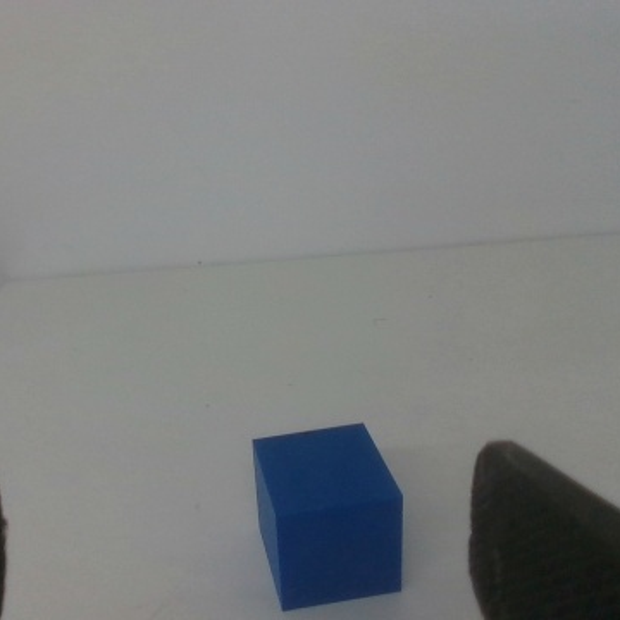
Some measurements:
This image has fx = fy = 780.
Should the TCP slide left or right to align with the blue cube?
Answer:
Right.
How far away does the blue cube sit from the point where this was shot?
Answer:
About 11.5 in.
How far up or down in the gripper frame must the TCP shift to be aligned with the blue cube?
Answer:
Down: 4.2 in.
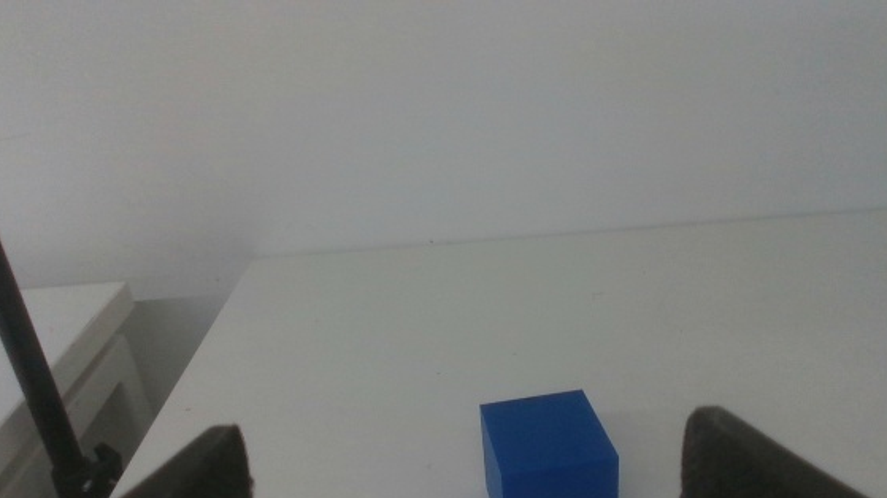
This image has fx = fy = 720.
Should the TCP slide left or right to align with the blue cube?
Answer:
Right.
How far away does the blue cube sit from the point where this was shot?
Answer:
About 11.5 in.
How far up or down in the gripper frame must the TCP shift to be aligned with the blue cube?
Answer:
Down: 4.2 in.
